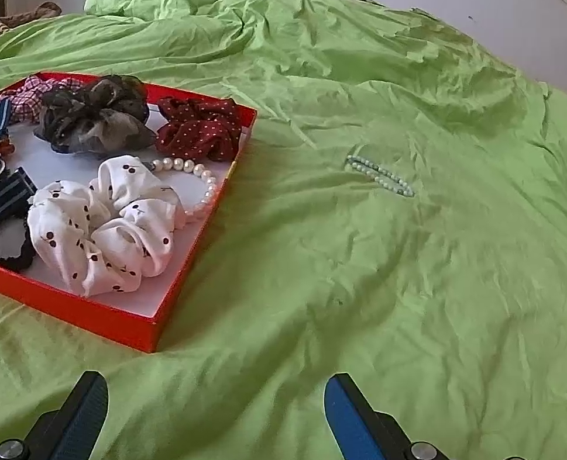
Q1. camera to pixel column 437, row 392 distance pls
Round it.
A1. 18 centimeters

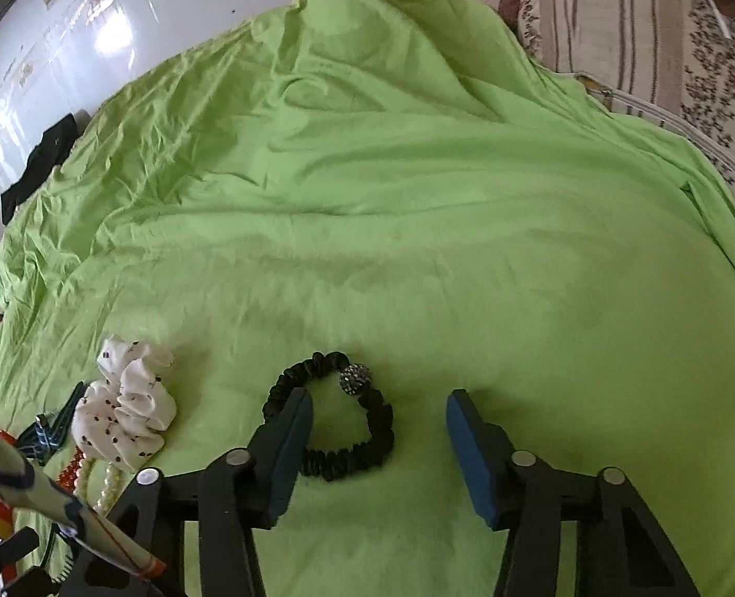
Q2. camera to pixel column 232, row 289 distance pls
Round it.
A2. 19 centimeters

